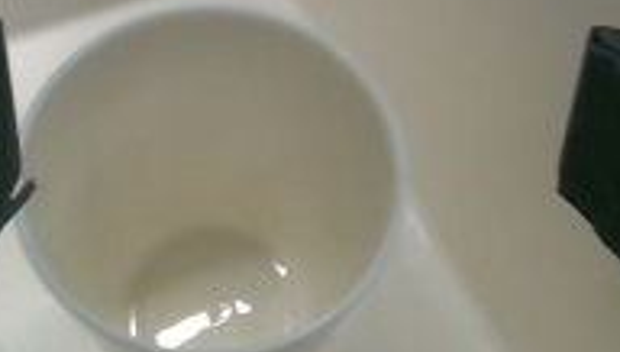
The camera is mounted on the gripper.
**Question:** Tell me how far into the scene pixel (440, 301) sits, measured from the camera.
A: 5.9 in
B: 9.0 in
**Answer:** B

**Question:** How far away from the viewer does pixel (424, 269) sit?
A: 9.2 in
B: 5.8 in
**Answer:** A

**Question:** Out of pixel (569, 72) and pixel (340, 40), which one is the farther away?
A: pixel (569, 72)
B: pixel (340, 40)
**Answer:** B

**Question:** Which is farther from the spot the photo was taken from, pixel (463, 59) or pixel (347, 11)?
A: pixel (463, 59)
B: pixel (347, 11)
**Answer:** B

